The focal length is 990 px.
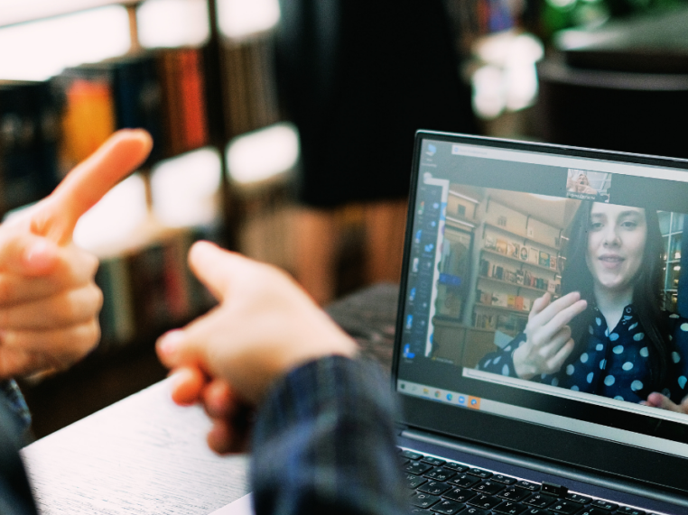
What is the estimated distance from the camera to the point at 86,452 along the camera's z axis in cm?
104

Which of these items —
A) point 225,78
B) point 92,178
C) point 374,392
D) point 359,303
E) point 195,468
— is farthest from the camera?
point 225,78

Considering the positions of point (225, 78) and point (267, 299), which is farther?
point (225, 78)

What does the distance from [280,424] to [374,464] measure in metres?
0.06

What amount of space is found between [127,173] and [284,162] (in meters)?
2.69

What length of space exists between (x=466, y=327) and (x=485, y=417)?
0.29ft

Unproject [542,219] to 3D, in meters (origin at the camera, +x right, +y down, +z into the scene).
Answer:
(0.19, -0.04, 0.93)

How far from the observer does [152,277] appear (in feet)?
9.75

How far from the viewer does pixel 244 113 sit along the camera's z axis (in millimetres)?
3217

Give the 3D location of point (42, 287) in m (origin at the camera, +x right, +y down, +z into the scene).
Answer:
(-0.23, 0.02, 0.77)

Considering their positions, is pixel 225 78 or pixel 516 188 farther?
pixel 225 78

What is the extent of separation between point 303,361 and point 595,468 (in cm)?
42

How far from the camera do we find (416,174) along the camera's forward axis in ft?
3.30

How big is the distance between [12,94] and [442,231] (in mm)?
1799

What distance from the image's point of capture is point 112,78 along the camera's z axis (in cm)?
275

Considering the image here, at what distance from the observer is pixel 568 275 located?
2.95 ft

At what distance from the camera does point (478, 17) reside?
13.4 ft

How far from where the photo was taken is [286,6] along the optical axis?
9.12ft

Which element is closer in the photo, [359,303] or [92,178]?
[92,178]

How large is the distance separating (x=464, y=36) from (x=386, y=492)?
11.9ft

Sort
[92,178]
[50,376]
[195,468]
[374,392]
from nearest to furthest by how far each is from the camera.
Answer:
[374,392] < [92,178] < [195,468] < [50,376]

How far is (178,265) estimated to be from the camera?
3.08 meters

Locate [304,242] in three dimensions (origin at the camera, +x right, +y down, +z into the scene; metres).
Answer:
(-0.13, -0.05, 3.25)
